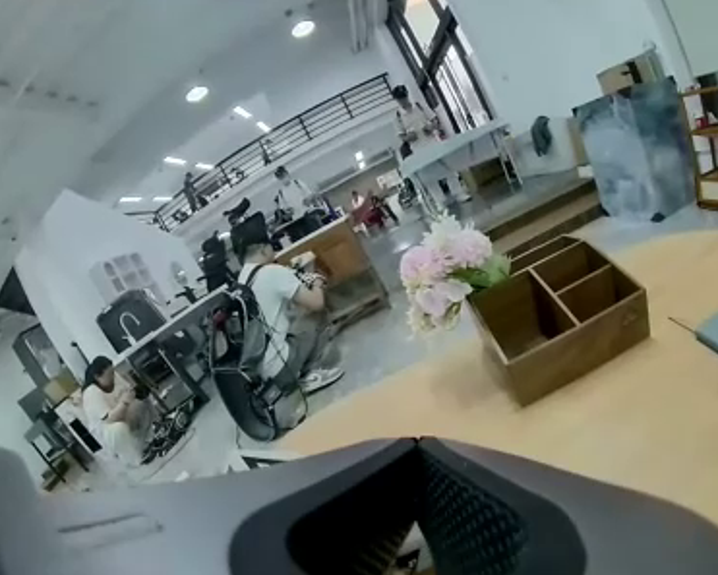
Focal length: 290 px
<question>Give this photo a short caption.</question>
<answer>A wooden organizer and pale flowers sit on a table in a bright, busy studio with people working behind.</answer>
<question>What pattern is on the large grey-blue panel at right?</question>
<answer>Cloudy, mottled patches</answer>
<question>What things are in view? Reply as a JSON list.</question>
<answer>["wooden organizer box", "pink and white flowers", "wooden tabletop", "people", "backpack", "railing", "ceiling lights", "window", "gripper"]</answer>
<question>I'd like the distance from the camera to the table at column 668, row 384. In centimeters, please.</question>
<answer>roughly 18.2 cm</answer>
